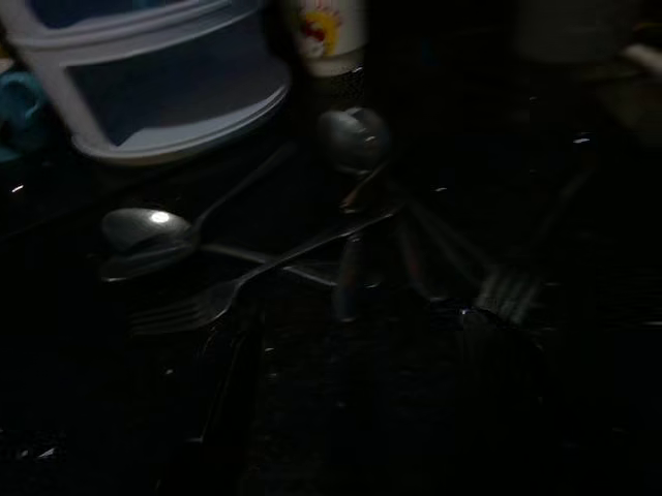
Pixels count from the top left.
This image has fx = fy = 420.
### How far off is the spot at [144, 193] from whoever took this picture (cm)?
33.8 centimetres

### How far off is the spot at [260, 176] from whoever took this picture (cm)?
32.9 centimetres

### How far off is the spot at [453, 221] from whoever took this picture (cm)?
26.0 centimetres

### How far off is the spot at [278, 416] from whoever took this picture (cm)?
18.8 centimetres

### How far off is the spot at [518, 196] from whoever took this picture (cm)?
26.9 centimetres

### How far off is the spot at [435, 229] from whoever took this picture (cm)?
25.6 centimetres

